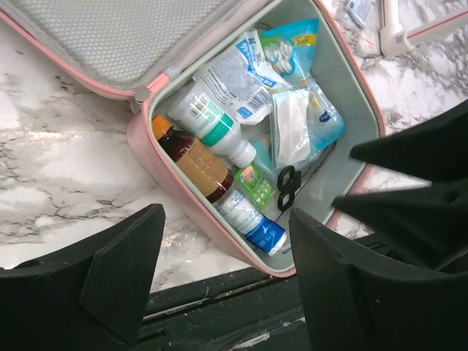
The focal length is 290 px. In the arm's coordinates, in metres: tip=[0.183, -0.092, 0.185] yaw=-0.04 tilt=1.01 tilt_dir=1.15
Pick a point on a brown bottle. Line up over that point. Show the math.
Brown bottle: at (207, 172)
Going straight down, the gripper lands at: (144, 201)
Offset right in the picture: about 0.049 m
Offset up in the picture: about 0.029 m
Picture right, in the arm's axes = (cos(yaw), sin(yaw)) = (cos(-0.04), sin(-0.04)) = (0.999, -0.040)
Picture up, in the arm's axes = (-sin(yaw), cos(yaw)) = (0.040, 0.999)
Move = offset right * picture right + offset up * picture up = 0.049 * (0.999, -0.040) + 0.029 * (0.040, 0.999) = (0.050, 0.027) m
Goal = tip + move = (0.183, -0.092) + (0.050, 0.027) = (0.233, -0.065) m
Length of the move = sqrt(0.050^2 + 0.027^2) = 0.057 m
Lined up before the move (within 0.02 m)? 0.057 >= 0.02, so no
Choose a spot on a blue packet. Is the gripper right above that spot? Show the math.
Blue packet: at (288, 45)
Going straight down, the gripper lands at: (144, 201)
Offset right in the picture: about 0.150 m
Offset up in the picture: about 0.181 m
Picture right, in the arm's axes = (cos(yaw), sin(yaw)) = (cos(-0.04), sin(-0.04)) = (0.999, -0.040)
Picture up, in the arm's axes = (-sin(yaw), cos(yaw)) = (0.040, 0.999)
Move = offset right * picture right + offset up * picture up = 0.150 * (0.999, -0.040) + 0.181 * (0.040, 0.999) = (0.157, 0.175) m
Goal = tip + move = (0.183, -0.092) + (0.157, 0.175) = (0.340, 0.083) m
Length of the move = sqrt(0.157^2 + 0.175^2) = 0.235 m
Lined up (within 0.02 m)? 0.235 >= 0.02, so no
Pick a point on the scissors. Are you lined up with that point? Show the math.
Scissors: at (289, 179)
Going straight down, the gripper lands at: (144, 201)
Offset right in the picture: about 0.174 m
Offset up in the picture: about 0.025 m
Picture right, in the arm's axes = (cos(yaw), sin(yaw)) = (cos(-0.04), sin(-0.04)) = (0.999, -0.040)
Picture up, in the arm's axes = (-sin(yaw), cos(yaw)) = (0.040, 0.999)
Move = offset right * picture right + offset up * picture up = 0.174 * (0.999, -0.040) + 0.025 * (0.040, 0.999) = (0.175, 0.018) m
Goal = tip + move = (0.183, -0.092) + (0.175, 0.018) = (0.358, -0.074) m
Length of the move = sqrt(0.175^2 + 0.018^2) = 0.176 m
Lined up (within 0.02 m)? 0.176 >= 0.02, so no
